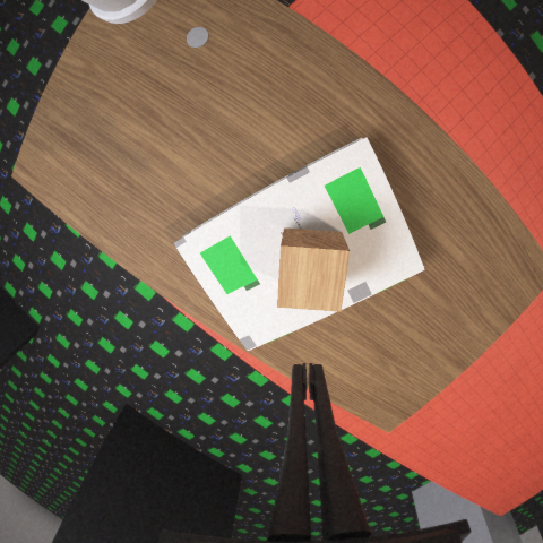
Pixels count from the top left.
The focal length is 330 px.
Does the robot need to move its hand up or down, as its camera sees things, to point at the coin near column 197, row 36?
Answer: In this camera frame, the fingers aim at the coin near column 197, row 36 once they move up.
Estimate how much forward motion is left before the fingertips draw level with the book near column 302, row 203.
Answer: Counting only the direction the gripper points, the book near column 302, row 203 is ahead of the jaw tips by 18.5 centimeters.
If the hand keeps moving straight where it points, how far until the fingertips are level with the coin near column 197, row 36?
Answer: Counting only the direction the gripper points, the coin near column 197, row 36 is ahead of the jaw tips by 21.4 centimeters.
